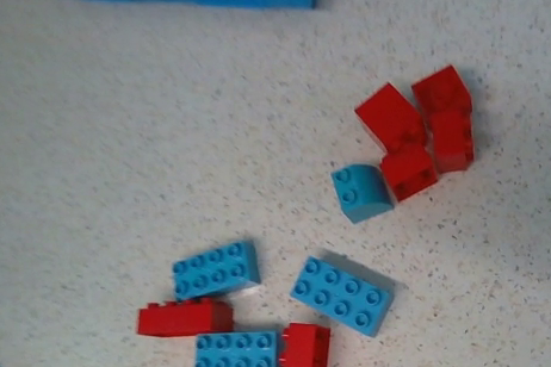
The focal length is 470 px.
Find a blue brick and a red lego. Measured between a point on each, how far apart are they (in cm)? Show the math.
Blue brick: at (341, 296), depth ≈ 31.3 cm
Red lego: at (303, 359), depth ≈ 29.9 cm
Offset in the image plane ≈ 4.6 cm
Depth offset = 31.3 − 29.9 = 1.4 cm
Total distance = √(offset in the image plane² + depth offset²) = √(4.6² + 1.4²) = 4.8 cm
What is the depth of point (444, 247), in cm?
31.9
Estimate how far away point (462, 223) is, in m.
0.319
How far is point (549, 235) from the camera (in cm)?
29.9
